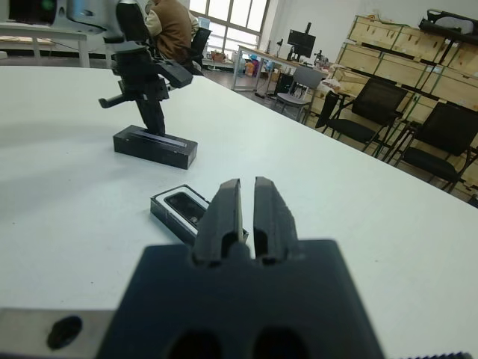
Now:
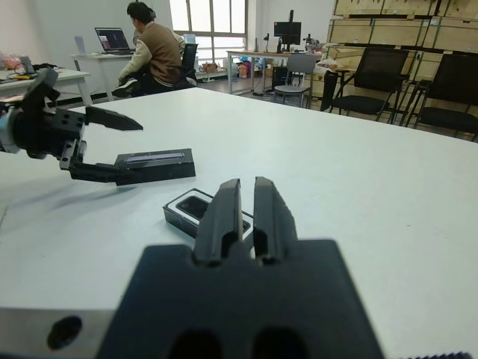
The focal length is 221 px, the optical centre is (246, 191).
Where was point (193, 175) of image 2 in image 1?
[185, 168]
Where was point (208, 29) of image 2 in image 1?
[224, 18]
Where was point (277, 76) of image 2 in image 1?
[282, 83]
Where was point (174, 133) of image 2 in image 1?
[172, 119]
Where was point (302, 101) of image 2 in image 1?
[301, 113]
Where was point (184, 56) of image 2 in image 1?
[195, 39]
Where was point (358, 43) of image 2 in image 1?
[364, 72]
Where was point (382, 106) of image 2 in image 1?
[372, 137]
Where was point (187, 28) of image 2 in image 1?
[203, 11]
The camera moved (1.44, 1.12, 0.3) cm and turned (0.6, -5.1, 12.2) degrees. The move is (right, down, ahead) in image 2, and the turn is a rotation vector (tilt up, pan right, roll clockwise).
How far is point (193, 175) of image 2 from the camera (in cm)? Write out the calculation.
Match in image 1: (185, 168)
Lens distortion: small
Corrected for the turn = (185, 168) rotated by (-0.6, 5.1, -12.2) degrees = (202, 182)
Parallax in x = 202 - 193 = 9 px, too small to triangulate
Estimated depth ~ 34.3 cm
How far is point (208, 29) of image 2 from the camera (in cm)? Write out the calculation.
Match in image 1: (224, 18)
Lens distortion: small
Corrected for the turn = (224, 18) rotated by (-0.6, 5.1, -12.2) degrees = (209, 30)
Parallax in x = 209 - 208 = 1 px, too small to triangulate
Estimated depth ~ 429.8 cm
